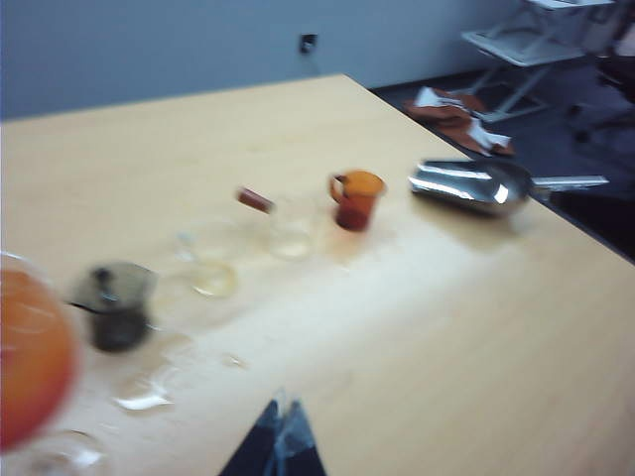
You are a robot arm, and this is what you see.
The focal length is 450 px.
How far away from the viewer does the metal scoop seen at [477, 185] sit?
26.3 in
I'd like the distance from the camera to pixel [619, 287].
23.6 in
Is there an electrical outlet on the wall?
Yes
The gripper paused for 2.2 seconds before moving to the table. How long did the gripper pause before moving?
2.2 seconds
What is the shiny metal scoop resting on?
The light wooden table
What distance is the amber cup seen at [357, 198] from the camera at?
21.8 in
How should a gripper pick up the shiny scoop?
Grip it by its handle
